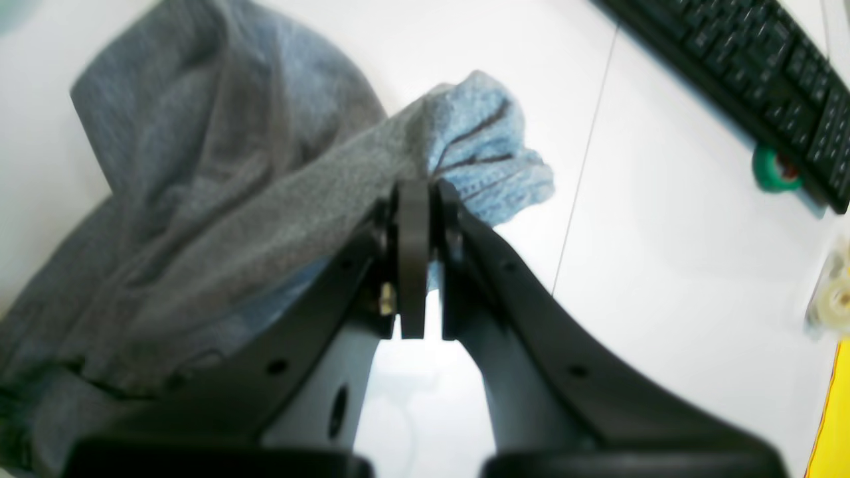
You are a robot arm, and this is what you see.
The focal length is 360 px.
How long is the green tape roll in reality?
~5.0 cm

